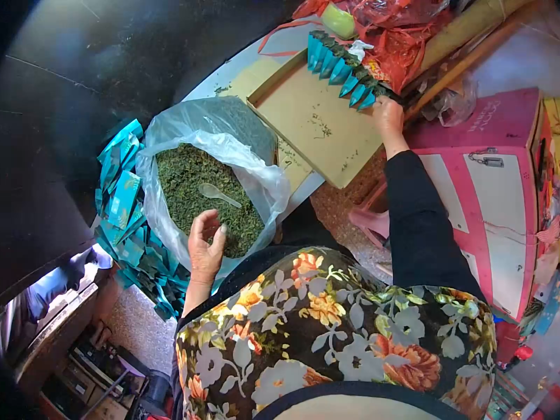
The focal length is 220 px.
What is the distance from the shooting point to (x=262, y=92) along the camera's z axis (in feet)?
1.68

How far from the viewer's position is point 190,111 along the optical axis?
431mm

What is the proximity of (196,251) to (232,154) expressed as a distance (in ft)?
0.60

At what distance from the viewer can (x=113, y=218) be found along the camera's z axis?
409 millimetres

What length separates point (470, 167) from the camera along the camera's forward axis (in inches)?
38.73

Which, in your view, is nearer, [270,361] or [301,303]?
[270,361]

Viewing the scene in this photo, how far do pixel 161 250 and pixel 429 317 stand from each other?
21.59 inches

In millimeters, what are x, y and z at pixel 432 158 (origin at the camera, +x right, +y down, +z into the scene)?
(629, -213, 708)

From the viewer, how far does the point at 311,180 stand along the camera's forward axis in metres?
0.58

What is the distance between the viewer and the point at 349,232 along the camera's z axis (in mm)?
1235

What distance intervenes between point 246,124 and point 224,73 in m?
0.21

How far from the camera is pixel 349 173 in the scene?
0.57 meters

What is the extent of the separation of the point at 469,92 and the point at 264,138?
39.84 inches

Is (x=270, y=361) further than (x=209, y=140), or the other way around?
(x=209, y=140)

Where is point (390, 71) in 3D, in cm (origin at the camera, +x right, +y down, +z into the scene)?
(35.7, -46.3, 53.3)

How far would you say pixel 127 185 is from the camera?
0.39m

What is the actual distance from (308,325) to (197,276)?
0.25 m

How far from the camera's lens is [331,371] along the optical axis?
127 millimetres

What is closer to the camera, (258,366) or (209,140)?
(258,366)

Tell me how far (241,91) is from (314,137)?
241mm

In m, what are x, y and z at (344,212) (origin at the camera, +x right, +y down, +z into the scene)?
(0.369, 0.017, 1.193)
